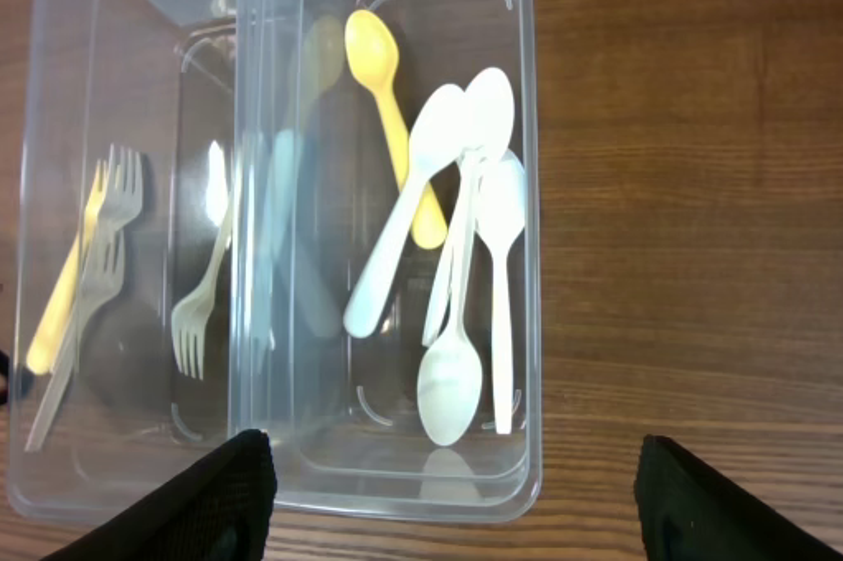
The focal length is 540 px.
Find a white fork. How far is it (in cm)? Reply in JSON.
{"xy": [104, 261], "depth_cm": 37.8}
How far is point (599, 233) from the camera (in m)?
0.310
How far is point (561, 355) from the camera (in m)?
0.307
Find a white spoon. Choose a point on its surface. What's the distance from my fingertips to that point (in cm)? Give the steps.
Where the fingertips would meet: at (452, 459), depth ≈ 9.5 cm
White spoon: at (437, 134), depth ≈ 31.3 cm
Forward = object depth - fingertip depth = 31.3 - 9.5 = 21.8 cm
Right of the fingertips ≈ -0.9 cm
Down from the fingertips ≈ -11.0 cm
Straight-line distance = √(forward² + right² + down²) = √(21.8² + (-0.9)² + (-11.0)²) = 24.4 cm
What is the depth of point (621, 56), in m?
0.319
